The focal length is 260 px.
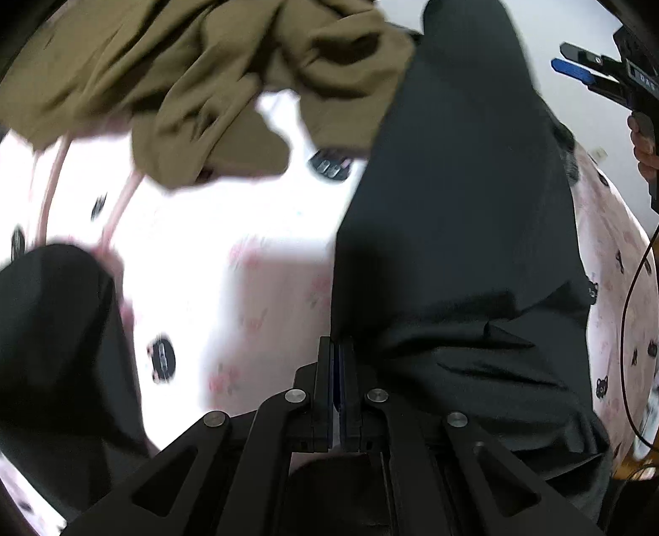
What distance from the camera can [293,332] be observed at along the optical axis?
0.124m

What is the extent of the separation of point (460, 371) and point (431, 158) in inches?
4.82

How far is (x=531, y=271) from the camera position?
12.9cm

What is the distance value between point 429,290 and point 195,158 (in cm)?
15.5

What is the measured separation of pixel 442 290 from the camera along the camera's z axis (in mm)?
124

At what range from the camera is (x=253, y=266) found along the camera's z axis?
5.28 inches

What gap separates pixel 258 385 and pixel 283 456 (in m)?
0.070

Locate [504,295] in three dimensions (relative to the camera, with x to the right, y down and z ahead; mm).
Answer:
(102, 15, 126)

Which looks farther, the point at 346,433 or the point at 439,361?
the point at 439,361

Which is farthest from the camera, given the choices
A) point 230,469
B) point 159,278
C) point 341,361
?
point 159,278

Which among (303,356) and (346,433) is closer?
(346,433)

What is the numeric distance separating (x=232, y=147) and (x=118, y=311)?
0.127 metres

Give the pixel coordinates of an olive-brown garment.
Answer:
[183,79]

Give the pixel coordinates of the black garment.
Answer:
(457, 247)

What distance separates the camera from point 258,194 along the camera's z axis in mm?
146

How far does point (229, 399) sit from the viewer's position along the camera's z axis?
0.114m

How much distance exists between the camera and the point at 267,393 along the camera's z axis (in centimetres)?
11.5

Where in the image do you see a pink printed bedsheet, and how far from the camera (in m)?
[246,268], 0.134 m

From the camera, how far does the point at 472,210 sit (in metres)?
0.133

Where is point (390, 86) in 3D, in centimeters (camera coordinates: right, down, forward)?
(4.2, -12.6, 14.4)
